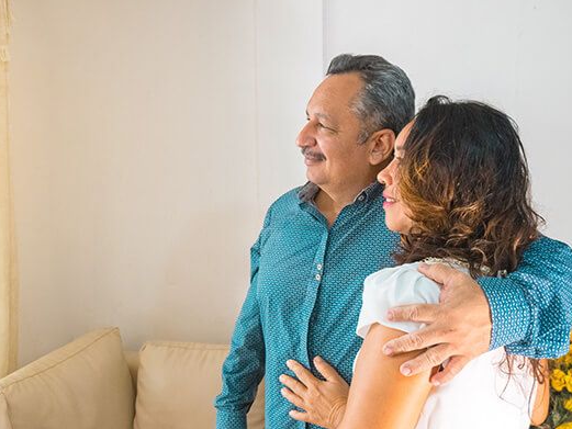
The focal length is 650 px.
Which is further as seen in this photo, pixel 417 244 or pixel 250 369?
pixel 250 369

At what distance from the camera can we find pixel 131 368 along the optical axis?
2.45 m

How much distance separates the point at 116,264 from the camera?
254 cm

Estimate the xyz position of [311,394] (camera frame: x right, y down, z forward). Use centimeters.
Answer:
(6, 40, 142)

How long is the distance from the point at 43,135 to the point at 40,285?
1.90 ft

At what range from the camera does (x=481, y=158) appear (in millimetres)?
1069

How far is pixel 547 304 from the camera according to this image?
1.02 meters

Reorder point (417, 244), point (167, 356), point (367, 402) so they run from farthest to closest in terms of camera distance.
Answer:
point (167, 356) → point (417, 244) → point (367, 402)

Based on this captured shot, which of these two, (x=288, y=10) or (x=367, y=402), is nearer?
(x=367, y=402)

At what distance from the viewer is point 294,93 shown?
2.30m

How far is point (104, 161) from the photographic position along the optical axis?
2509 mm

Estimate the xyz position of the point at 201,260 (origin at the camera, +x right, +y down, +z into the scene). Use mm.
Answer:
(-321, 175, 2474)

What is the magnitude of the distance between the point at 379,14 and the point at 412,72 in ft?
0.77

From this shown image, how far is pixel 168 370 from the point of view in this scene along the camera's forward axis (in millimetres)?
2239

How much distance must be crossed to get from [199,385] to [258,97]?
103 cm

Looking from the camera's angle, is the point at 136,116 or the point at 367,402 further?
the point at 136,116

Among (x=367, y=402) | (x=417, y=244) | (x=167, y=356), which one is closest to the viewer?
(x=367, y=402)

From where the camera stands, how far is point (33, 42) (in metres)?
2.46

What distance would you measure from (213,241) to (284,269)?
0.86 metres

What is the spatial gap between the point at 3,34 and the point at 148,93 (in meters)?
0.53

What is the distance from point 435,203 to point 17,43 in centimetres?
195

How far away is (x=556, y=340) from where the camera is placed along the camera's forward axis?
101cm

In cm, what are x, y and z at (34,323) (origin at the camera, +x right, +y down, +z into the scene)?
(-97, 42, 253)
